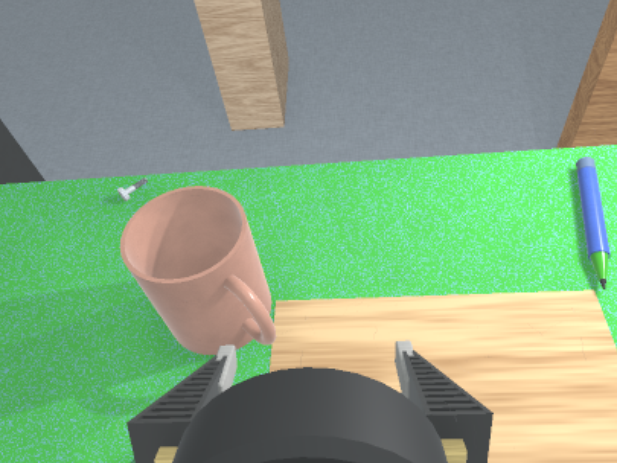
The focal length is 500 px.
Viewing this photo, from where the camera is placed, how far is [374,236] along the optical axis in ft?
1.481

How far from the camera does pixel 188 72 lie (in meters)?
2.142

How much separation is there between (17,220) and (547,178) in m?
0.529

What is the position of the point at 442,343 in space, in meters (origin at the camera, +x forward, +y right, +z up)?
(0.375, 0.104, -0.087)

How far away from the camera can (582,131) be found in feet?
4.125

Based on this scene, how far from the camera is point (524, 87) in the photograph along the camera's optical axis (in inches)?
72.46

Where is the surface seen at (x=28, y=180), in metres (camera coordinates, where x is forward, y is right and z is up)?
(1.452, -0.791, 0.143)

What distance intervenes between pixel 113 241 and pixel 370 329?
0.860ft

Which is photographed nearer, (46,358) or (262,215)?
(46,358)

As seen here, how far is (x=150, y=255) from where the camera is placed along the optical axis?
380 millimetres

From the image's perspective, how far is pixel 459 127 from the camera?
1735 millimetres

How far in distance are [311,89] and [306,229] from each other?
1607 mm

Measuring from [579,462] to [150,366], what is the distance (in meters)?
0.315

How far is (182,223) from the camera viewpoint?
0.391 m

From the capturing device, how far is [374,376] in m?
0.364
